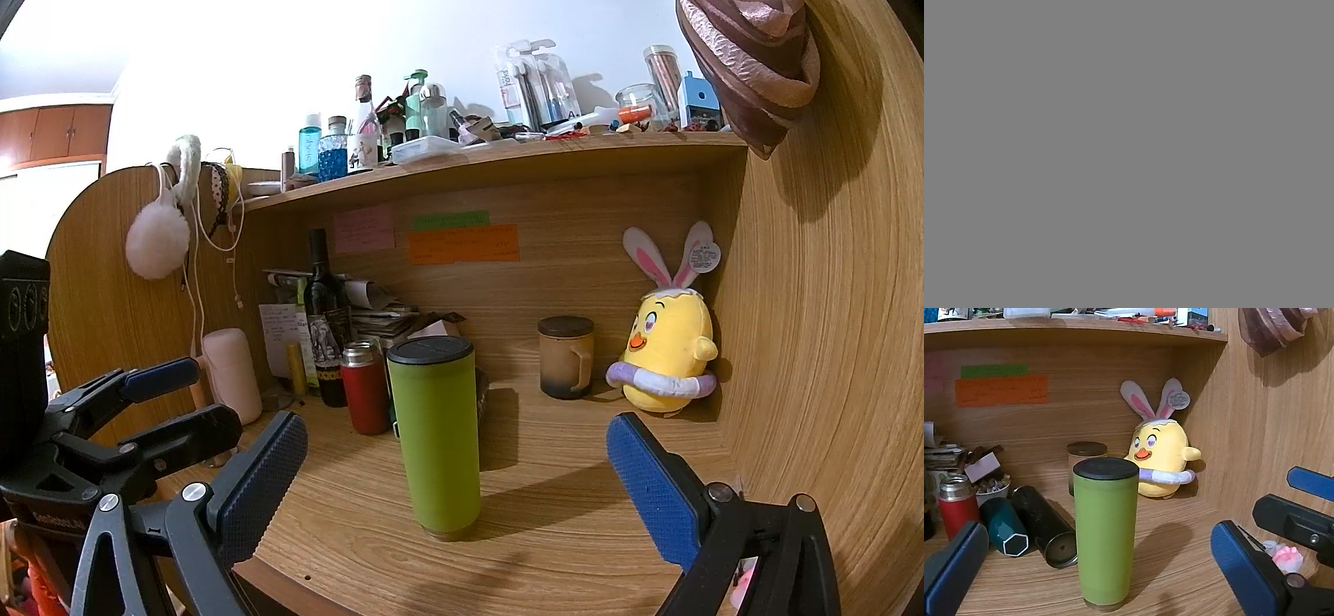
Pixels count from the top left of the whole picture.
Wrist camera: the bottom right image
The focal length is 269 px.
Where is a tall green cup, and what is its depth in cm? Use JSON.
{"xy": [1105, 534], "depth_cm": 25.3}
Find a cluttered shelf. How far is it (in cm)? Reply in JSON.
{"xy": [1030, 327], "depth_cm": 35.4}
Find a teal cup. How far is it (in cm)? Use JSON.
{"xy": [1006, 527], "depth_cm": 37.9}
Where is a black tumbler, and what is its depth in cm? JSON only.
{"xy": [1045, 525], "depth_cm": 38.3}
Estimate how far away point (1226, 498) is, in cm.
51.4
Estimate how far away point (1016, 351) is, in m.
0.550
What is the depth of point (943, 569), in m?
0.072
